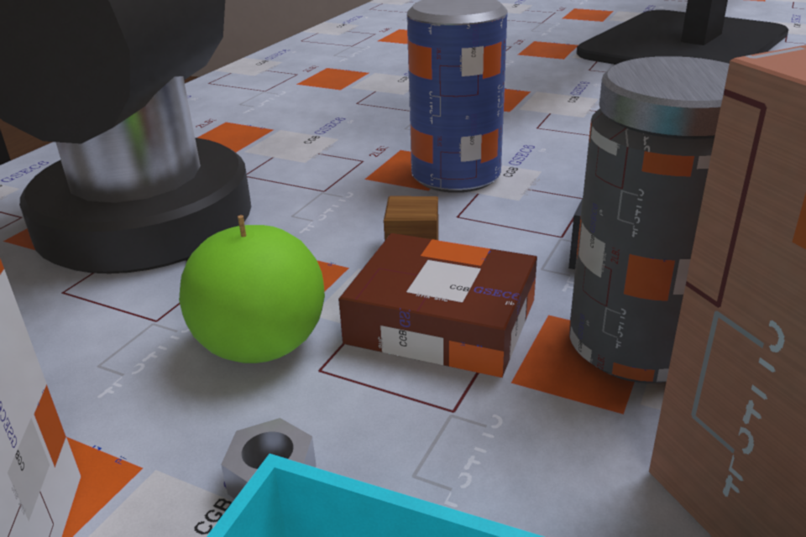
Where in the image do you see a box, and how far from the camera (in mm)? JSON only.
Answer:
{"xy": [440, 303], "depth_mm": 356}

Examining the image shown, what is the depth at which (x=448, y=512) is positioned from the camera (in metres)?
0.22

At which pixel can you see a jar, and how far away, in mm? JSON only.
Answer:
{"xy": [642, 211], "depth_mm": 298}

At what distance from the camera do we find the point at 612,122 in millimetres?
300

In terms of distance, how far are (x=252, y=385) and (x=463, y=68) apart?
0.808ft

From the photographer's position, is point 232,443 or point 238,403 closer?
point 232,443

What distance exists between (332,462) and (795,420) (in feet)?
0.57

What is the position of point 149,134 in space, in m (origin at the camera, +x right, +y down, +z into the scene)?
(-0.150, -0.079, 0.439)

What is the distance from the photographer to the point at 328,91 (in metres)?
0.73

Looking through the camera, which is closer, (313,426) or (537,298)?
(313,426)

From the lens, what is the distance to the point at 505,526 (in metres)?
0.21

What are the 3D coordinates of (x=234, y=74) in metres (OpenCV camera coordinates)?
(-0.178, -0.206, 0.788)

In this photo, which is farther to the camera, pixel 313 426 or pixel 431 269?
pixel 431 269

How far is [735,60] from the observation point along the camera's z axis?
211 millimetres

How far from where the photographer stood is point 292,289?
339 millimetres

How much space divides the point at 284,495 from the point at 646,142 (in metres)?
0.19

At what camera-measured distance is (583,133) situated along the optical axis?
61.2cm

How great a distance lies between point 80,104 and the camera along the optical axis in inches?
15.67

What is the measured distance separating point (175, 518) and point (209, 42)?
0.30 metres
